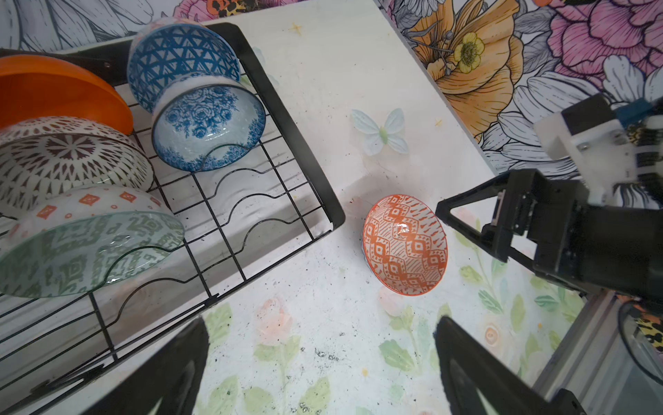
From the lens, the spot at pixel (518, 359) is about 34.3 cm away.
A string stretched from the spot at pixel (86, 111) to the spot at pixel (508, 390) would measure 34.6 cm.
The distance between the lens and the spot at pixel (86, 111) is 22.5 cm.
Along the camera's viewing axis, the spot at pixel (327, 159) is 35.8 cm out.
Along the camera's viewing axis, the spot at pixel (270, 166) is 33.1 cm out.
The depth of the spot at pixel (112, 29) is 33.9 cm.
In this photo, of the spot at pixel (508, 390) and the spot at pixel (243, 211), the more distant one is the spot at pixel (243, 211).
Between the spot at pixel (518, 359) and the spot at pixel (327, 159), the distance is 39.6 cm.
